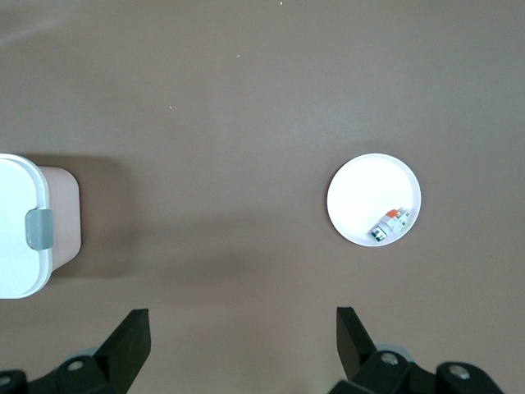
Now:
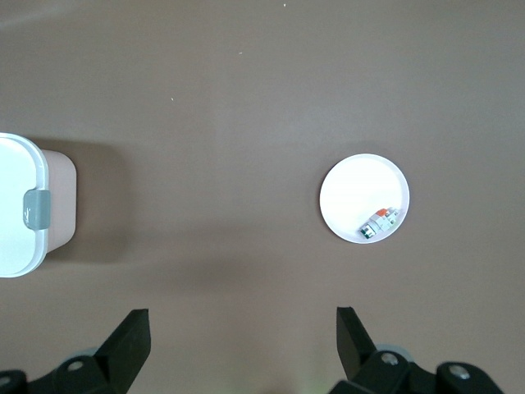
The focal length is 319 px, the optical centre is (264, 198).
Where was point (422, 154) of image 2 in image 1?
[433, 151]
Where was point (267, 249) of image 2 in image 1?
[275, 256]
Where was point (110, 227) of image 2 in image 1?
[115, 241]
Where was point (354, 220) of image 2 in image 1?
[364, 222]
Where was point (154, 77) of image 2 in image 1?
[151, 86]
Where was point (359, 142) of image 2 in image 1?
[366, 141]
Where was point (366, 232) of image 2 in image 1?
[377, 235]
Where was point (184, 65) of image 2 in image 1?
[181, 72]
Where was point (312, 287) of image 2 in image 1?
[323, 293]
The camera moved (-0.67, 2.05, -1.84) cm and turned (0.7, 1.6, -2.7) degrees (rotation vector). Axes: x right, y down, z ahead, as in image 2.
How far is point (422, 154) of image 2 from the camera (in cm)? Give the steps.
Same point in image 1: (433, 151)
Lens distortion: small
Without the rotation = (433, 151) rotated by (-0.7, -1.6, 2.7) degrees = (423, 163)
Parallax in y = 163 − 154 = 9 px, too small to triangulate
Estimated depth ≈ 66.2 cm
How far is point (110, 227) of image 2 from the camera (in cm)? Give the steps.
Same point in image 1: (115, 241)
Lens distortion: small
Without the rotation = (115, 241) rotated by (-0.7, -1.6, 2.7) degrees = (102, 238)
Parallax in y = 238 − 227 = 11 px
Pixels from centre = 238 − 198 = 40 px
Depth = (focal length × move down − pixels from centre × move ahead) ÷ parallax = (319 × 2.05 − 40 × (-1.84)) ÷ 11 = (653.95 − (-73.6)) ÷ 11 = 727.55 ÷ 11 = 66.1 cm
